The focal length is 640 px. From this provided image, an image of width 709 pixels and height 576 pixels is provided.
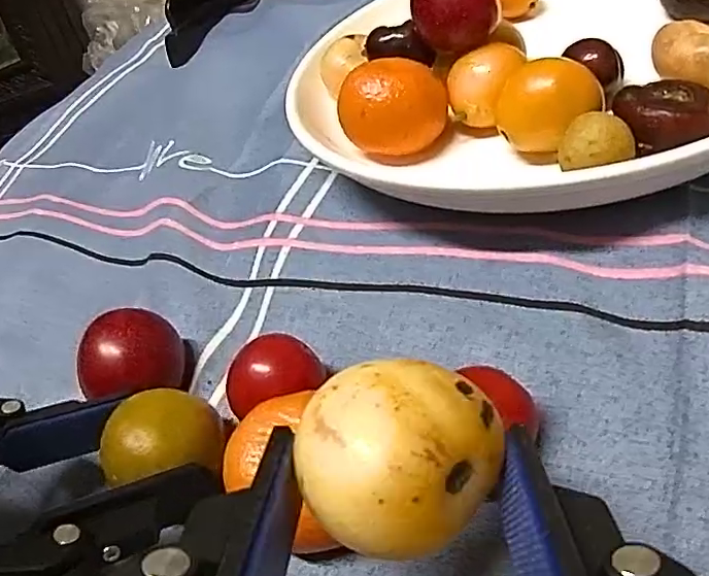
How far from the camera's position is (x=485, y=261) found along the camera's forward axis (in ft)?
0.719

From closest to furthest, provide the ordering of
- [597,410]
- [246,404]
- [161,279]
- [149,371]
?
[597,410] < [246,404] < [149,371] < [161,279]

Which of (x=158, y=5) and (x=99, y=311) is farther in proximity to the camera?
(x=158, y=5)

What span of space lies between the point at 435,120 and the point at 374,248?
59 millimetres

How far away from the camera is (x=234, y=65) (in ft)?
1.404

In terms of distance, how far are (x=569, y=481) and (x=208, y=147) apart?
0.926ft

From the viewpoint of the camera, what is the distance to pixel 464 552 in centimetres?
15.2

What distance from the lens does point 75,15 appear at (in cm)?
145.6

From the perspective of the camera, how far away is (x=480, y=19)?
0.241 meters

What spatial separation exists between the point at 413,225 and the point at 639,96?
3.95 inches

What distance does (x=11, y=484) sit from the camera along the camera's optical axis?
8.91 inches

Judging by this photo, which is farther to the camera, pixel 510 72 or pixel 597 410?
pixel 510 72

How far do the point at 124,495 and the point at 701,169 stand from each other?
7.86 inches

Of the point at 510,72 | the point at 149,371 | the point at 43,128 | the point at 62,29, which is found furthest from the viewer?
the point at 62,29

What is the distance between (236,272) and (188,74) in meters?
0.271

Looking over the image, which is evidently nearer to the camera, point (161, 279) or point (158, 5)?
point (161, 279)

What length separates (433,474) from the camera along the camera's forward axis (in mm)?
99

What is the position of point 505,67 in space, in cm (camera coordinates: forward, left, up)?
(24.4, -6.1, 9.1)

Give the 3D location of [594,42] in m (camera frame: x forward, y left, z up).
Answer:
(0.236, -0.098, 0.102)

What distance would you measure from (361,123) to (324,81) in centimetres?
6.5

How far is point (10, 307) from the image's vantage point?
0.321 metres

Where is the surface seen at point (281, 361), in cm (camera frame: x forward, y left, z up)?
(19.2, 2.2, -2.2)

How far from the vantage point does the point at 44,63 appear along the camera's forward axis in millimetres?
1436
